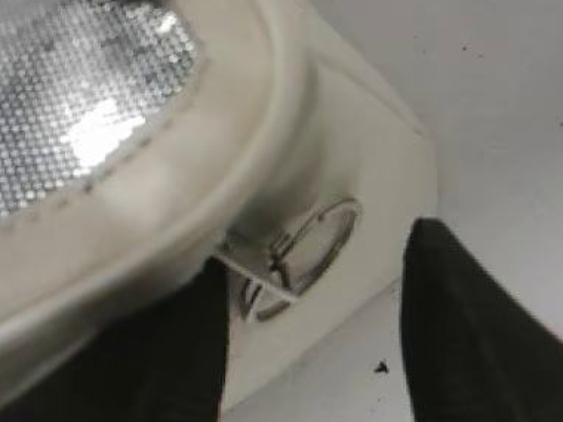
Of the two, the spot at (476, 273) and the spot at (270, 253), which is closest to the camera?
The spot at (476, 273) is closer to the camera.
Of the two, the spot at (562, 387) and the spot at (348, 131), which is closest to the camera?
The spot at (562, 387) is closer to the camera.
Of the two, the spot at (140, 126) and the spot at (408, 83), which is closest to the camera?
The spot at (140, 126) is closer to the camera.
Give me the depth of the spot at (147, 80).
Its depth is about 9.1 centimeters.
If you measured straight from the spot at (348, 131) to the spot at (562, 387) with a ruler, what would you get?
That's roughly 6.7 centimeters.
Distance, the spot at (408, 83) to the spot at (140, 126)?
Approximately 12.8 centimeters.
